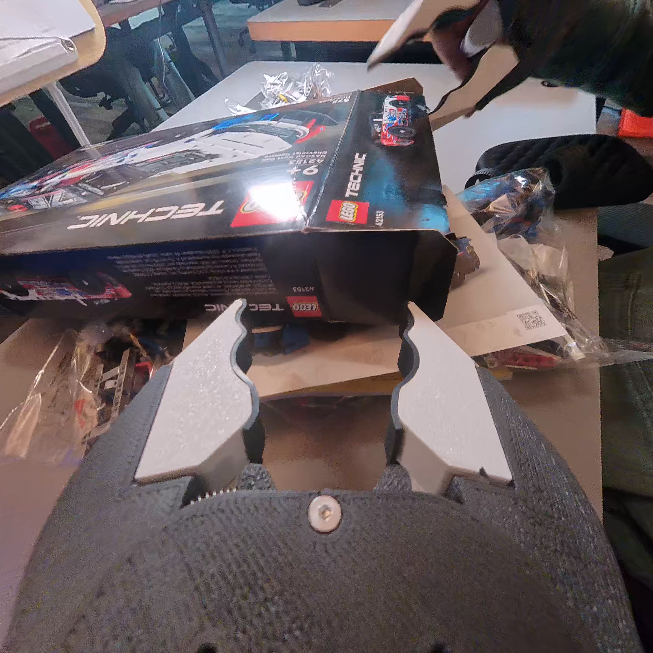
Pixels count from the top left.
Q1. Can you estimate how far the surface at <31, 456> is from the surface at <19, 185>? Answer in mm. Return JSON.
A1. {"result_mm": 255}

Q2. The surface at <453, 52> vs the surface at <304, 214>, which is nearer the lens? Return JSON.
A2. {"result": "surface at <304, 214>"}

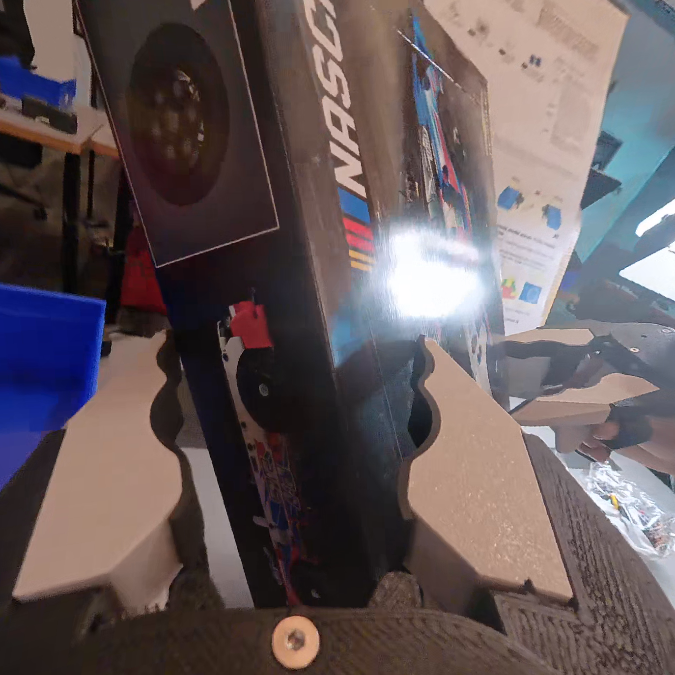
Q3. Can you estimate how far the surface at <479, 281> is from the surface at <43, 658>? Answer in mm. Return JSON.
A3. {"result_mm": 244}

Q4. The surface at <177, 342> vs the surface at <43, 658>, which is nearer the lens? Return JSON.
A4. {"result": "surface at <43, 658>"}

